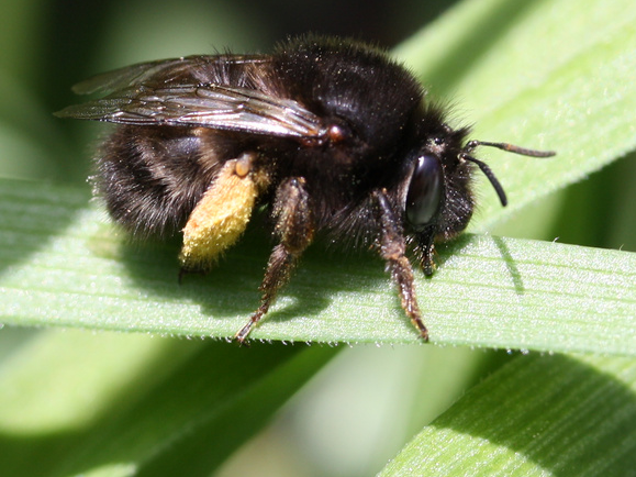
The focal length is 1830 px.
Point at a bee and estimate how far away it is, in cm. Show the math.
Location: (288, 157)
Endpoints: (57, 114), (548, 157)
Size in pixels = √((548 - 57)² + (157 - 114)²) = 493 px
Real size ≈ 1.6 cm
Depth = focal length × real size / size in pixels = 1830 × 1.6 / 493 = 5.9 cm
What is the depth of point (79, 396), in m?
0.055
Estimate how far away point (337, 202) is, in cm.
5.9
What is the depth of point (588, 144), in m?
0.051
